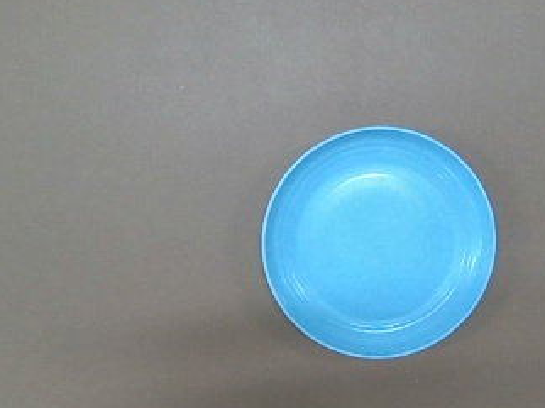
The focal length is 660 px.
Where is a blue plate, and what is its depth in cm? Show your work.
Location: (381, 222)
Endpoints: (263, 242), (495, 242)
Size in pixels = 495 - 263 = 232 px
Physical size: about 19.5 cm
Depth = focal length * physical size / size in pixels = 660 * 19.5 / 232 = 55.5 cm
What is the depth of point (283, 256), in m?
0.563
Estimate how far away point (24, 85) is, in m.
0.560
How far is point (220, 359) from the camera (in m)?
0.593
